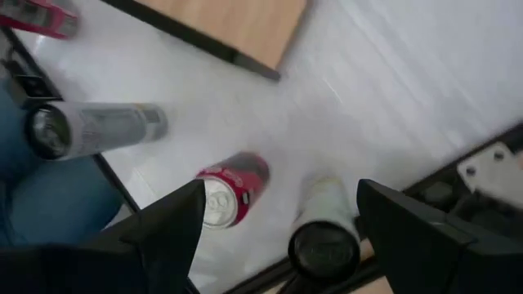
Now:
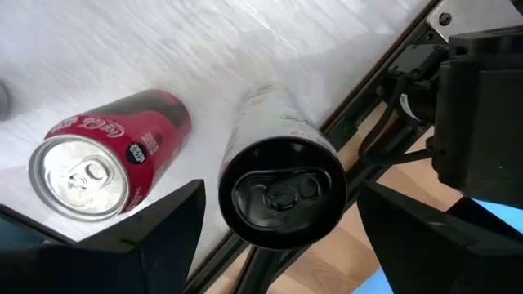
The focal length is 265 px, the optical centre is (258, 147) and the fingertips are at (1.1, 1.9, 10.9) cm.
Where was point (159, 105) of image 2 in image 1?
[257, 168]
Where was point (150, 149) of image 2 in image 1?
[251, 197]
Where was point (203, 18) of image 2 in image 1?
[301, 120]
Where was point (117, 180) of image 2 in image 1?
[231, 209]
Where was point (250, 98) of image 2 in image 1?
[316, 183]
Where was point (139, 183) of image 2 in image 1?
[241, 214]
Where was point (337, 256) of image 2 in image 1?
out of view
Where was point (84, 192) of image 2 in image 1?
[210, 209]
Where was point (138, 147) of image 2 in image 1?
[246, 195]
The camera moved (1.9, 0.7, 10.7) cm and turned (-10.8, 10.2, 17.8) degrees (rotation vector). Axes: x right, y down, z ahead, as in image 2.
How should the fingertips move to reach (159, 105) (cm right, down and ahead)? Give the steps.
In image 1: (257, 168)
Lens distortion: small
Corrected for the turn = (257, 168) rotated by (10.8, -10.2, -17.8) degrees = (209, 125)
Disparity in x = 209 - 159 = 50 px
Pixels from centre = 209 - 258 = -49 px
Depth = (focal length · move right - pixels from centre · move ahead) / disparity = (265 · 1.9 - (-49) · 10.7) / 50 = (503.5 - (-524.3)) / 50 = 1027.8 / 50 = 20.6 cm
Right of the camera = (x - centre x) · depth / focal length = (159 - 258) · 20.6 / 265 = -7.7 cm
Down from the camera = (y - centre y) · depth / focal length = (105 - 147) · 20.6 / 265 = -3.3 cm
From the fingertips = (right, down, depth) - fingertips = (-7.7, -3.3, 20.6) - (1.1, 1.9, 10.9) = (-8.8, -5.2, 9.7) cm
If I closed now, would that point be between the fingertips? no
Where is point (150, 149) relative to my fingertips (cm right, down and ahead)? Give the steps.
In image 1: (251, 197)
Lens distortion: small
Corrected for the turn = (251, 197) rotated by (10.8, -10.2, -17.8) degrees = (212, 155)
Disparity in x = 212 - 150 = 62 px
Pixels from centre = 212 - 258 = -46 px
Depth = (focal length · move right - pixels from centre · move ahead) / disparity = (265 · 1.9 - (-46) · 10.7) / 62 = (503.5 - (-492.2)) / 62 = 995.7 / 62 = 16.1 cm
Right of the camera = (x - centre x) · depth / focal length = (150 - 258) · 16.1 / 265 = -6.6 cm
Down from the camera = (y - centre y) · depth / focal length = (149 - 147) · 16.1 / 265 = 0.1 cm
From the fingertips = (right, down, depth) - fingertips = (-6.6, 0.1, 16.1) - (1.1, 1.9, 10.9) = (-7.7, -1.8, 5.2) cm
If I closed now, would that point be between the fingertips? no
